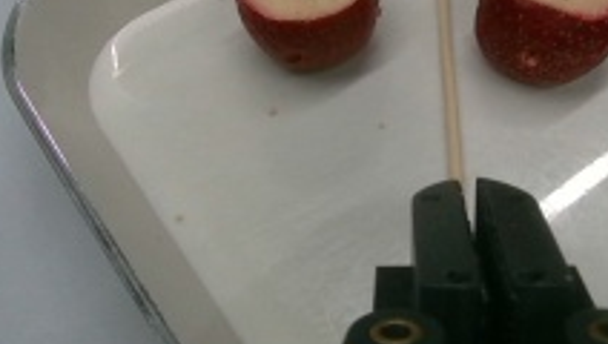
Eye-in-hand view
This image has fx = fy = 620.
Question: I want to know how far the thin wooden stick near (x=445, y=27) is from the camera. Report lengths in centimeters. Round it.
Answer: 14

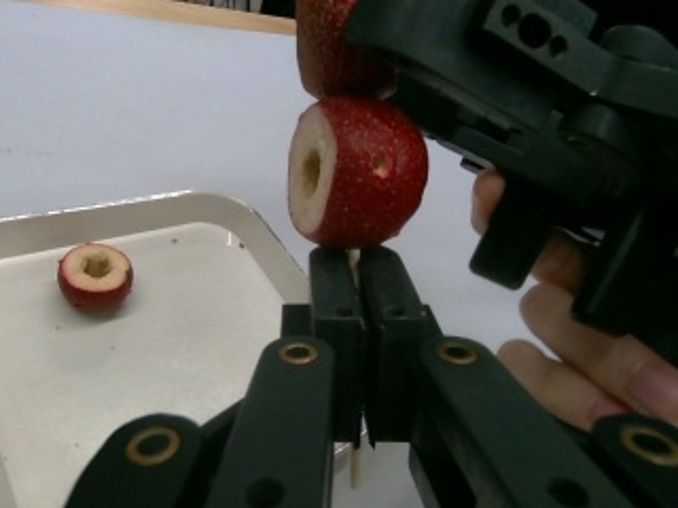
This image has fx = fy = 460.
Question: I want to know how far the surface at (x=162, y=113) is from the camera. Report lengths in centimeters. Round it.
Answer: 31

